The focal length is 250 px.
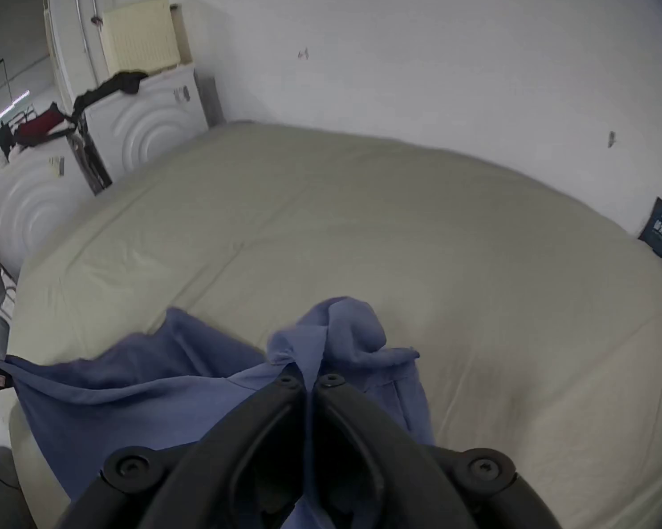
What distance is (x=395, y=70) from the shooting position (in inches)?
22.50

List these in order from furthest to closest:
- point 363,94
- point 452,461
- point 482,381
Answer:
point 363,94, point 482,381, point 452,461

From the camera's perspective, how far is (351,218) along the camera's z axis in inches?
15.14

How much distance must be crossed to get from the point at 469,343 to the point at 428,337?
0.04 metres

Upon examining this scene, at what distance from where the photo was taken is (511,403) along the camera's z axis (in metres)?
0.18

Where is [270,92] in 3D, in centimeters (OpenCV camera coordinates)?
(-23.6, -71.3, 86.6)

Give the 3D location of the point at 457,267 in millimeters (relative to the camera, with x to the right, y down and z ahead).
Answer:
(162, 5, 300)

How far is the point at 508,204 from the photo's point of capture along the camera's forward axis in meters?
0.40

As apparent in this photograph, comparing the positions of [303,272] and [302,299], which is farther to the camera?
[303,272]

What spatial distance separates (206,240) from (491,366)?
42.2cm

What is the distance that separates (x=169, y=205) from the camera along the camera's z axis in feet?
1.57

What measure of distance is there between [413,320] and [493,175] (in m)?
0.45

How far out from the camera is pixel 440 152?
571 millimetres

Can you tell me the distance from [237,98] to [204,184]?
0.79 metres

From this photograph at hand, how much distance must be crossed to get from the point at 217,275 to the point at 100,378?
20.4 centimetres

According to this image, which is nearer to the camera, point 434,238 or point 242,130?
point 434,238

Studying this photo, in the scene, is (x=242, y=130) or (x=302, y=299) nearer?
(x=302, y=299)

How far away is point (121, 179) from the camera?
692mm

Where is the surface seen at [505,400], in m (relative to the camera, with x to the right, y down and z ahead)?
(0.168, 0.128, 0.182)

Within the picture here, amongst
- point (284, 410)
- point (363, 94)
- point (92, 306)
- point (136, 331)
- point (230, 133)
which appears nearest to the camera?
point (284, 410)

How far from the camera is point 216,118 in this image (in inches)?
44.85

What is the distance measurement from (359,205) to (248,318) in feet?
0.83

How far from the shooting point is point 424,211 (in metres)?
0.39
